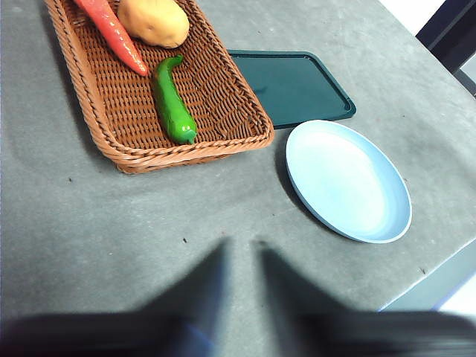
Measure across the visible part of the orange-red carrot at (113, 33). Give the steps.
Real size ~ 2.6 cm
Edge pixels: (106, 40), (124, 26)
Size in the image = sqrt((124 - 106)**2 + (40 - 26)**2) = 23 px
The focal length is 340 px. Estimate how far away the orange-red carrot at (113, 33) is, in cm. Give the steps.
Depth = focal length * real size / size in the image = 340 * 2.6 / 23 = 38.4 cm
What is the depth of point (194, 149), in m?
0.316
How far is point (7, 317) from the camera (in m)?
0.240
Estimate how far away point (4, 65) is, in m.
0.357
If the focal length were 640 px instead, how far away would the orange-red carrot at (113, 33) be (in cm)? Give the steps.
Depth = focal length * real size / size in the image = 640 * 2.6 / 23 = 72.3 cm
